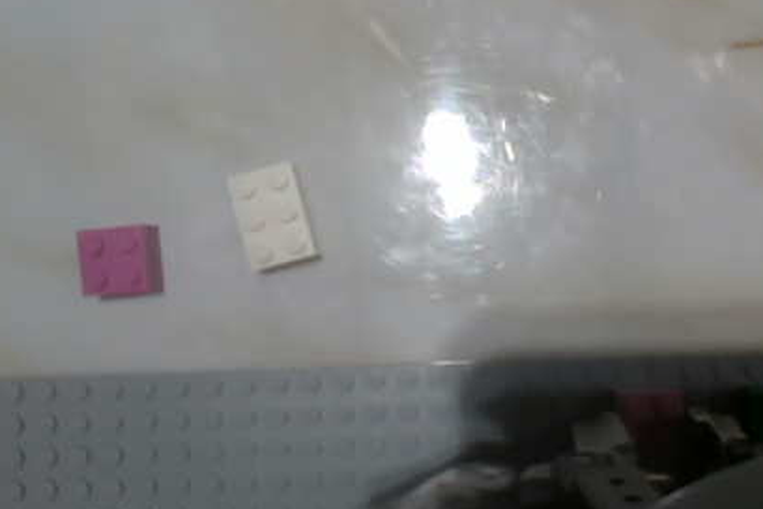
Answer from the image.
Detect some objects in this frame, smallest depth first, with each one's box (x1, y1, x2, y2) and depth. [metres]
pink lego brick: [77, 225, 165, 298], 0.204 m
white lego brick: [228, 163, 320, 269], 0.206 m
pink lego brick: [615, 391, 684, 427], 0.212 m
red lego brick: [615, 391, 686, 473], 0.213 m

